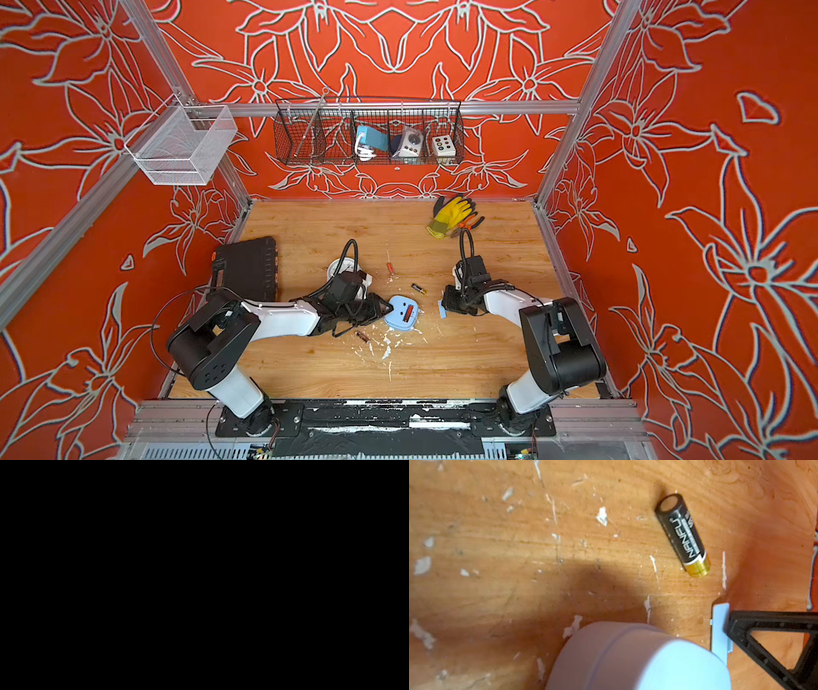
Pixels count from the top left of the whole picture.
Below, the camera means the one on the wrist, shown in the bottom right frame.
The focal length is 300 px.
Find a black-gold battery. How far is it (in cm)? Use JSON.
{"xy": [682, 541], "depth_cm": 15.7}
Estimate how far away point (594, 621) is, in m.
0.13
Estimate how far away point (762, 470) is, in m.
0.27
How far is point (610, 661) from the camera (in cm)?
9.7
